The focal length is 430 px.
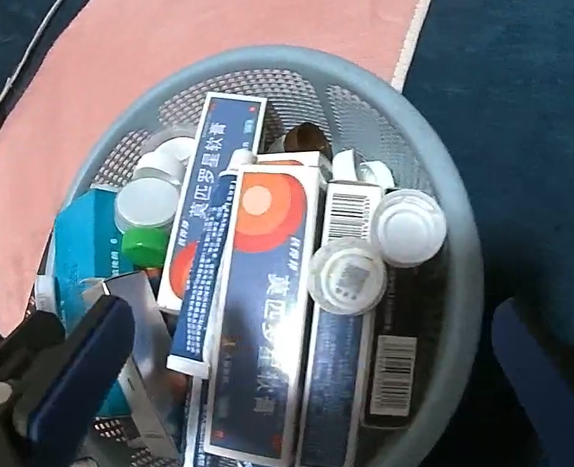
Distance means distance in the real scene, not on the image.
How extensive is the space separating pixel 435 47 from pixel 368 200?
0.148 m

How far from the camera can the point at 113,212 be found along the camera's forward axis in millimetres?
228

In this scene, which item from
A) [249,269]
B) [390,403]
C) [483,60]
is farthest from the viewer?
[483,60]

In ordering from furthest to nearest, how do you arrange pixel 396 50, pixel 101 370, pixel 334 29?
pixel 334 29, pixel 396 50, pixel 101 370

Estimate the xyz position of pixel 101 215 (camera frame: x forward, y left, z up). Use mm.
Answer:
(223, 102, 8)

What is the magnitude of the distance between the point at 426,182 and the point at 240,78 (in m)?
0.125

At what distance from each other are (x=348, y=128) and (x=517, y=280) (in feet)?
0.399

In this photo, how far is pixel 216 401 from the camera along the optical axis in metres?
0.167

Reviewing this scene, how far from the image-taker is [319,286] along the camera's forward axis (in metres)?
0.167

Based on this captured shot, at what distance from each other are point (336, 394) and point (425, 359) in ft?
0.122

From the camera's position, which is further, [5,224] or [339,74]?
[5,224]

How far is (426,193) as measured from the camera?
16.9 cm

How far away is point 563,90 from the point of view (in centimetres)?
20.9

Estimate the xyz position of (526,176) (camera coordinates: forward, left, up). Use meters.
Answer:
(0.211, -0.132, 0.029)

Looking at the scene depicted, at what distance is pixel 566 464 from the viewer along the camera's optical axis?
0.209ft

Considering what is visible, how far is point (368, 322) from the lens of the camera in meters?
0.164

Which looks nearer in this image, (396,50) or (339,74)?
(339,74)

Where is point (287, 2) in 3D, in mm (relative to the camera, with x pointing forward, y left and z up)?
(324, 1, 191)

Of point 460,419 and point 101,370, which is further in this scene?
point 460,419

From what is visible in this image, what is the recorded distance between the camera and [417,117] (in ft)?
0.560

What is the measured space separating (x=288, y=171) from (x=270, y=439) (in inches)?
4.37

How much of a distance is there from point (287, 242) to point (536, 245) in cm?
13.3

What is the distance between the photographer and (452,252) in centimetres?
15.4
